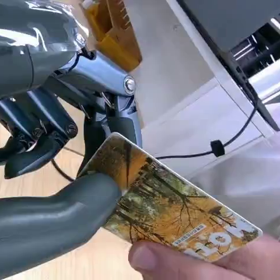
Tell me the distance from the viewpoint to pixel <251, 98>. around 15.4in
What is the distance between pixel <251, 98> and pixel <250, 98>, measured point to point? around 0.1in
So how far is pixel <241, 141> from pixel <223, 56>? around 6.3in
